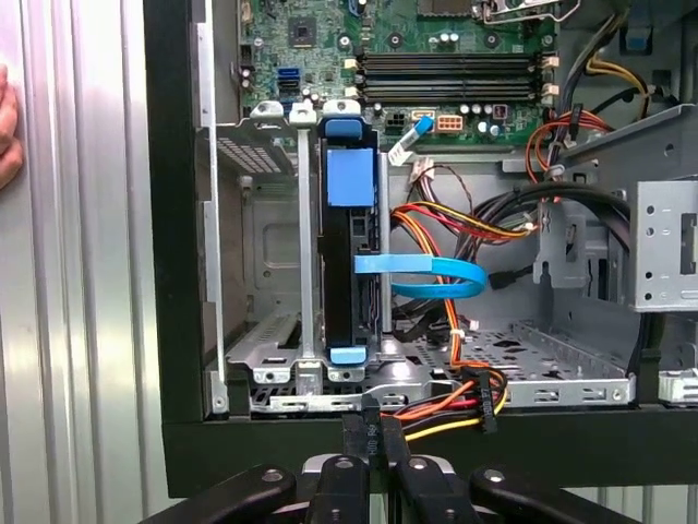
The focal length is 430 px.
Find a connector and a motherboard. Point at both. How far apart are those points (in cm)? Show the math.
Connector: pixel (447, 122), depth ≈ 32.5 cm
Motherboard: pixel (416, 59), depth ≈ 32.7 cm
Difference in the image plane ≈ 5.5 cm
Depth difference = 32.7 - 32.5 = 0.2 cm
Straight-line distance = √(difference in the image plane² + depth difference²) = √(5.5² + 0.2²) = 5.5 cm
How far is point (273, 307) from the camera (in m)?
0.356
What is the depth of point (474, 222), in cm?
28.0
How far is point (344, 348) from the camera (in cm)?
20.1
